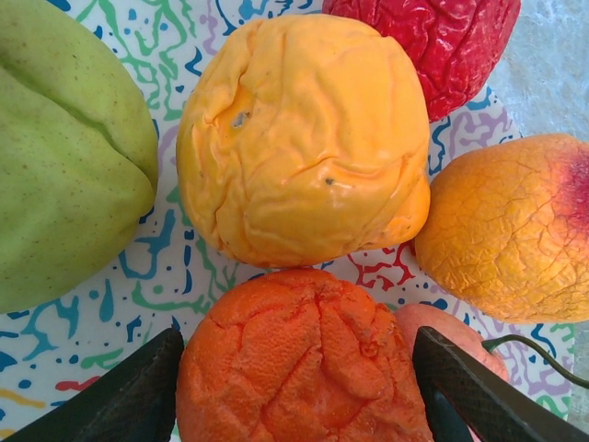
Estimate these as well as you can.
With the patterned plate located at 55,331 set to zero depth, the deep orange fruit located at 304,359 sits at -3 centimeters.
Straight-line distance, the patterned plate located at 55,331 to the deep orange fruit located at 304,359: 8 centimeters.
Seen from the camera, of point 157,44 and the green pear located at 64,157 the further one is point 157,44.
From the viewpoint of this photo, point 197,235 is 12 centimeters away.
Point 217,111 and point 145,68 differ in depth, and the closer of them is point 217,111.
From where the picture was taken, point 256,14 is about 14 centimeters away.
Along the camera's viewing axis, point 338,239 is 8 centimeters out.
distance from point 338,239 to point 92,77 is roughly 6 centimeters
